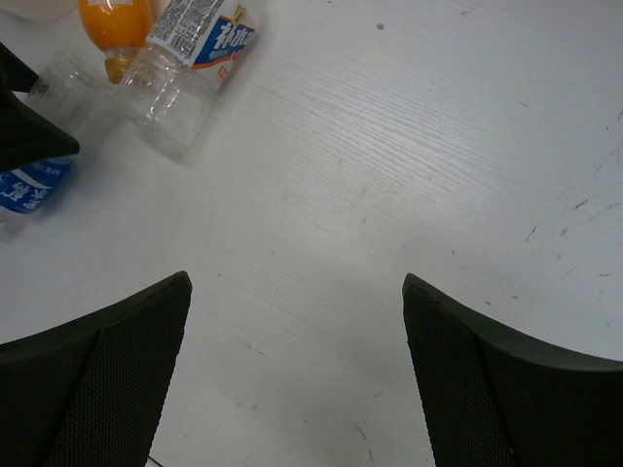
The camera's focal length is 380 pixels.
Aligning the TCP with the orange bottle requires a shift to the left.
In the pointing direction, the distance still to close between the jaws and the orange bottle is 29.0 centimetres.
